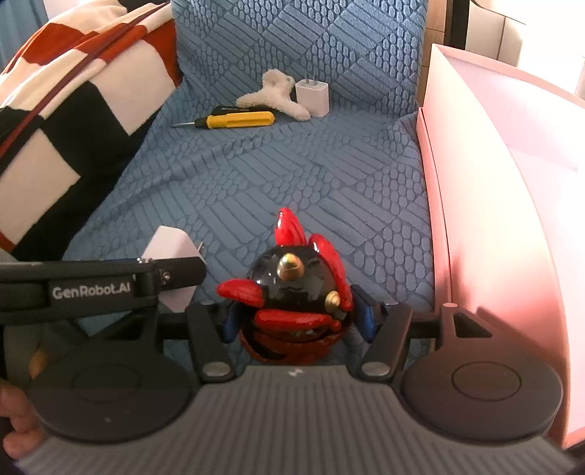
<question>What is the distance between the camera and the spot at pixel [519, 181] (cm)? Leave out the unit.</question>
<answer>9.1</answer>
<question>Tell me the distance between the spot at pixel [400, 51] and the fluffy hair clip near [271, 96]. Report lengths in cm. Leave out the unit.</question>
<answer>16.8</answer>
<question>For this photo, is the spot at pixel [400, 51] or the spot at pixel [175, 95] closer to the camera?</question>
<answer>spot at pixel [400, 51]</answer>
